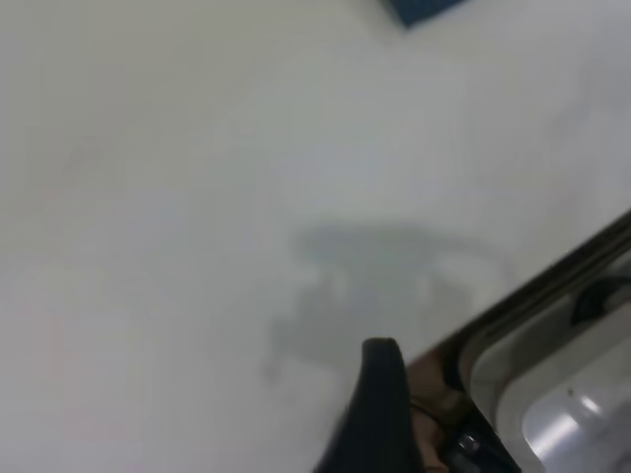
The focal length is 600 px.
(1) How far is pixel (x=536, y=135) located from pixel (x=395, y=99)? Measure in cm. Number only.
Solution: 10.4
(2) Distance of pixel (x=571, y=206) from camera < 30 cm?
Solution: Nope
(3) Looking at this photo, is pixel (x=536, y=135) or pixel (x=614, y=356) farther from where the picture was taken?
Solution: pixel (x=614, y=356)
(4) Depth to pixel (x=585, y=142), please. Measure in cm. Number only.
Solution: 43.4
